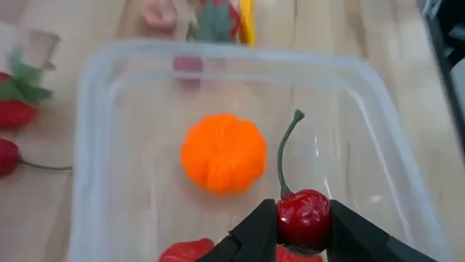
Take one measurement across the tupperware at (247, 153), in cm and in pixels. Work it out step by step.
Actual size ≈ 17.1 cm
Edge pixels: (75, 156), (409, 151)
Size in the image = √((409 − 75)² + (156 − 151)²) = 334 px
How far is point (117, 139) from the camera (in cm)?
18.7
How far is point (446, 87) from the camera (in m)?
0.323
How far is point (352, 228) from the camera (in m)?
0.079
